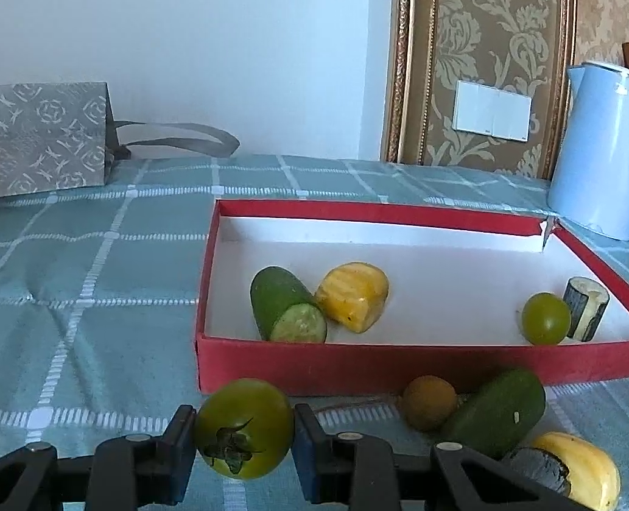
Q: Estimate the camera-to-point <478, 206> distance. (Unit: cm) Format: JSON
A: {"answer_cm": 54.4}
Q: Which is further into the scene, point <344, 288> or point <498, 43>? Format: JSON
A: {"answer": "point <498, 43>"}
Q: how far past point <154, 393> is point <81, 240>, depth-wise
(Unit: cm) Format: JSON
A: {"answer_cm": 14.2}
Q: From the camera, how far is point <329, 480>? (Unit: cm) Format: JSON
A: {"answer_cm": 9.3}
